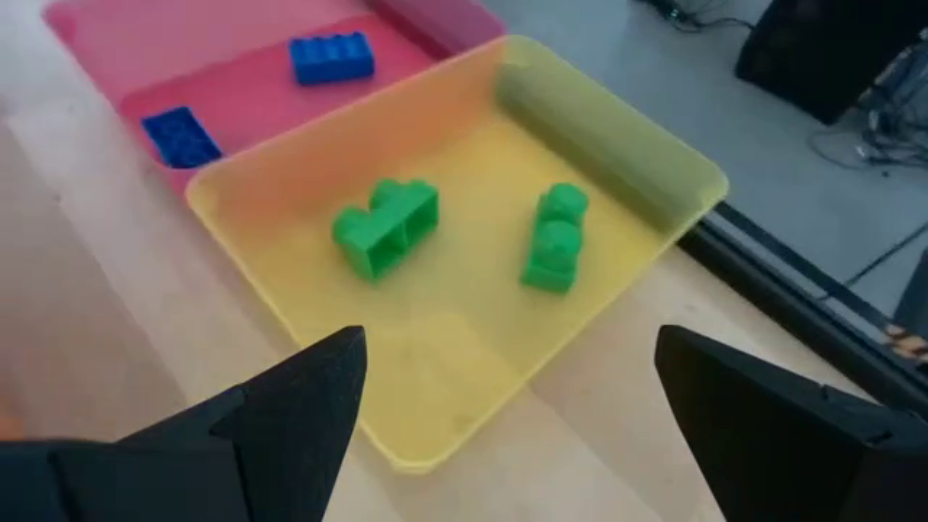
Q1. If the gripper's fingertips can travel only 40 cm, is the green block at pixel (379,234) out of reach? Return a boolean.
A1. false

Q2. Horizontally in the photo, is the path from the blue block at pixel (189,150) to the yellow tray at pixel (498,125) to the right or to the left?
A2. right

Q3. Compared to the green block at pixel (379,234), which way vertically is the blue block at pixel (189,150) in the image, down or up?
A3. up

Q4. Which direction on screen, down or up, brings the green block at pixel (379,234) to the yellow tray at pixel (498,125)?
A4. up

